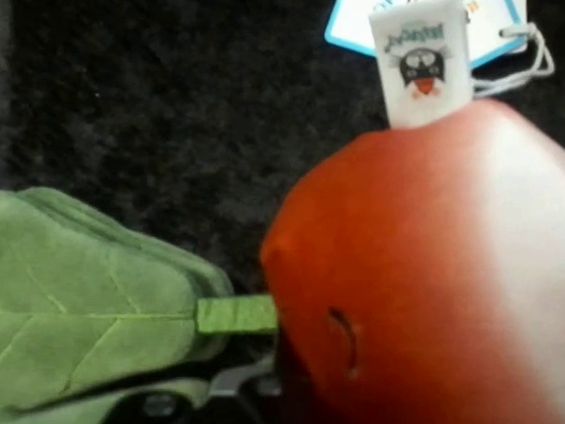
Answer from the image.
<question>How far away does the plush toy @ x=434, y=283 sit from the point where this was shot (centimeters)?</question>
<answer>11.8</answer>
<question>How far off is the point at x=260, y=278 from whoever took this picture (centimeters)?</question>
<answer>19.7</answer>
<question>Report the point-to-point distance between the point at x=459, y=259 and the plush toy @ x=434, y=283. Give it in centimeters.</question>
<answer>0.6</answer>
